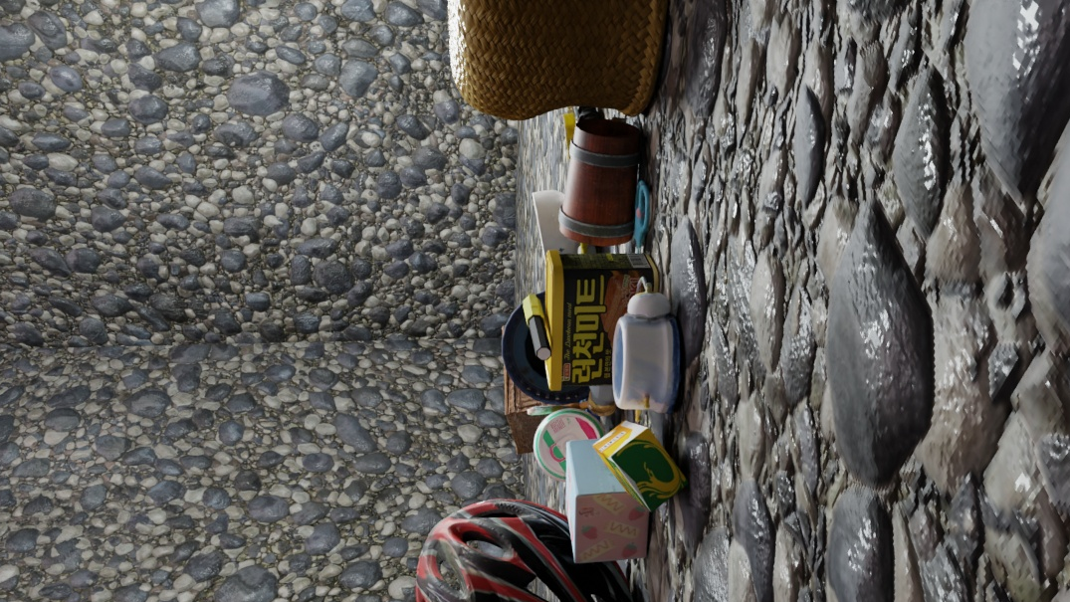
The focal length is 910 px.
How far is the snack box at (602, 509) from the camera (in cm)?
96.2
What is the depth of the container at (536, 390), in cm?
147.3
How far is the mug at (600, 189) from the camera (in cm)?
95.6
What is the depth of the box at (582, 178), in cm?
124.8
